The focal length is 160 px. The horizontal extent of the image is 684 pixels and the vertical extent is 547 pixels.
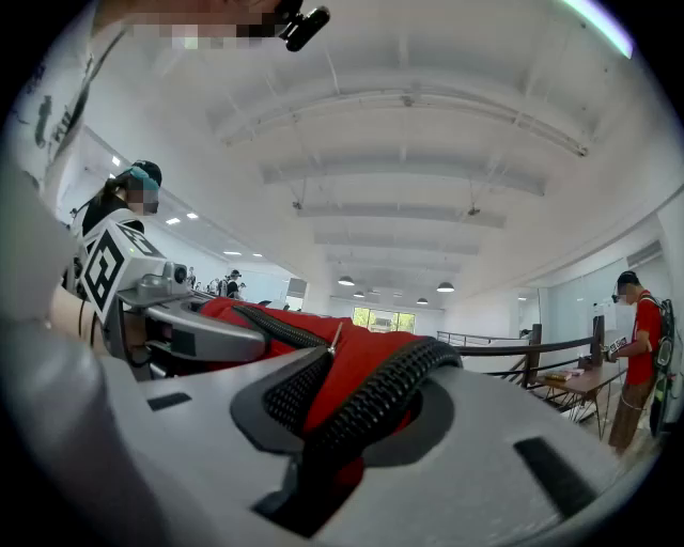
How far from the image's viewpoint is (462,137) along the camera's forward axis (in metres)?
1.636

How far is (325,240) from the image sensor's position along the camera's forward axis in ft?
17.965

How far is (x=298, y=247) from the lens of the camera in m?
5.074

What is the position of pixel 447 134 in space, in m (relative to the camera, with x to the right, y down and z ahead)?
(1.514, -1.977, 1.690)

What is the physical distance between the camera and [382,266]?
6092mm

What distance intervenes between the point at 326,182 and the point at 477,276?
492.6cm

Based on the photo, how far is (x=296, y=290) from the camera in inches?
253.53

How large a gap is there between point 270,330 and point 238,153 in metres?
3.761

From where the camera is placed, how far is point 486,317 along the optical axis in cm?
353.7

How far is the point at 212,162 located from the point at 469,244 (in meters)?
6.469

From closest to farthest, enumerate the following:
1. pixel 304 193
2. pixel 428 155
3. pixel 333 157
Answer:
pixel 428 155
pixel 333 157
pixel 304 193

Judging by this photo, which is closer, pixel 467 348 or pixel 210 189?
pixel 467 348

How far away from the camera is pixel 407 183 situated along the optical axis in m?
2.848

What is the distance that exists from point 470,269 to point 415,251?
1.944 m

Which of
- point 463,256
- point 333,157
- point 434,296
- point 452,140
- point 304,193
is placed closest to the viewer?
point 452,140

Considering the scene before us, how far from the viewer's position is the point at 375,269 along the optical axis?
21.229 feet

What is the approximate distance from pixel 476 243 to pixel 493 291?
4.735 ft

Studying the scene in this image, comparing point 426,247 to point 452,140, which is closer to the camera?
point 452,140

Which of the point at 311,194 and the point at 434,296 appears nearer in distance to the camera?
the point at 311,194

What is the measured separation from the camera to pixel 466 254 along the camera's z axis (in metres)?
4.185

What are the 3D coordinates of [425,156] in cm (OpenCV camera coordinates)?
(136.6, -187.5, 218.3)

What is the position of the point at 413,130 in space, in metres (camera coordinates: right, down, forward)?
(1.022, -2.040, 1.827)

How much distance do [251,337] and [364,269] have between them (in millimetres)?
6596
